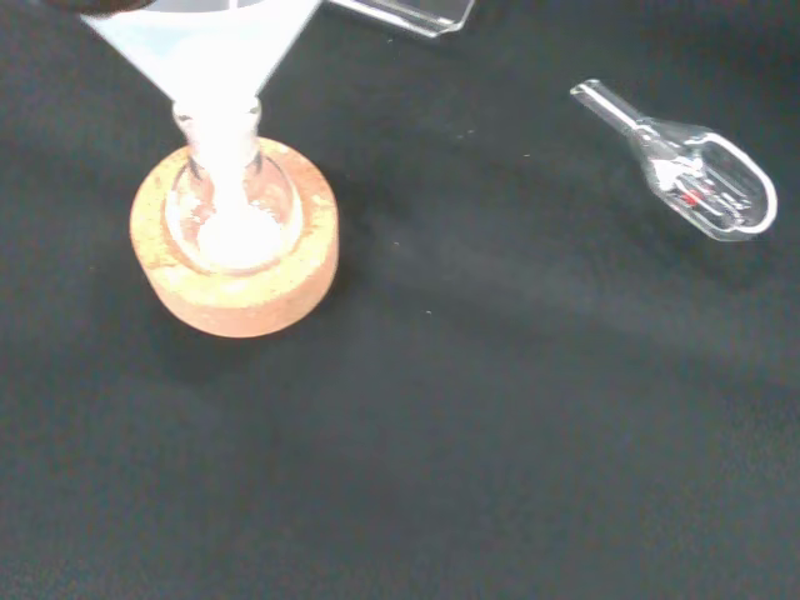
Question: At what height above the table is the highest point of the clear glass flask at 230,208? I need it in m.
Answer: 0.099 m

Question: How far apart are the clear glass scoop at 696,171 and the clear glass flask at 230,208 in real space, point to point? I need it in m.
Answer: 0.206 m

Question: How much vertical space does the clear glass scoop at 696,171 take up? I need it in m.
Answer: 0.025 m

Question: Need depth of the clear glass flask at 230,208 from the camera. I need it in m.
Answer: 0.283 m

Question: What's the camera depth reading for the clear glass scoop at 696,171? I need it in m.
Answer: 0.345 m

